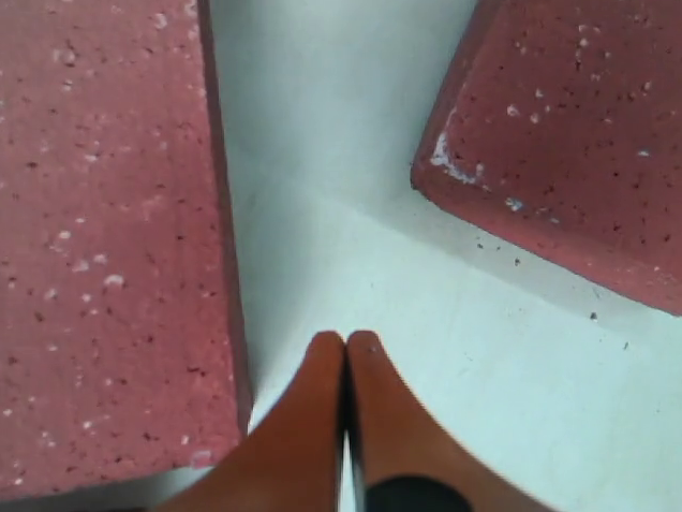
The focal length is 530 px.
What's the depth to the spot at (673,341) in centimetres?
21.0 cm.
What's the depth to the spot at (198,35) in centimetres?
13.7 cm.
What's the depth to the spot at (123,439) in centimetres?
13.4 cm.
